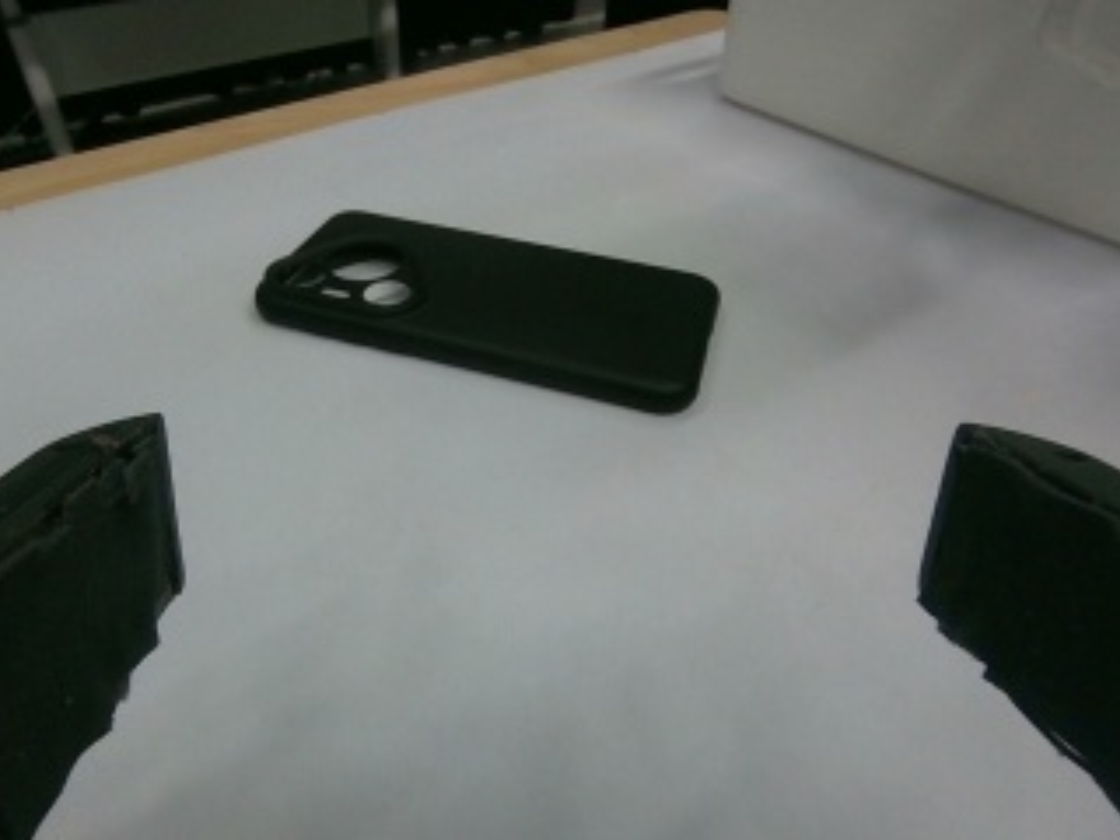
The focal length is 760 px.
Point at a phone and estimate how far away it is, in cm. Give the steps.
Position in the image: (505, 306)
Edge pixels: (269, 262), (705, 349)
Size in the image = √((705 - 269)² + (349 - 262)²) = 445 px
Physical size ≈ 16.3 cm
Depth = focal length × physical size / size in the image = 760 × 16.3 / 445 = 27.8 cm
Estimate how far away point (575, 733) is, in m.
0.169
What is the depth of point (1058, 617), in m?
0.073
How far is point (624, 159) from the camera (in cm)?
39.2
